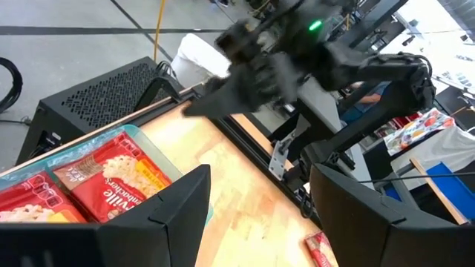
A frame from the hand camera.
The TCP must translate sideways to align with the popcorn bag at [114, 178], by 6.7 inches left.
Depth-wise, along the approach, the popcorn bag at [114, 178] lies in front of the fingers by 6.8 inches.
For pointing at the popcorn bag at [114, 178], the required shift in the wrist image is down.
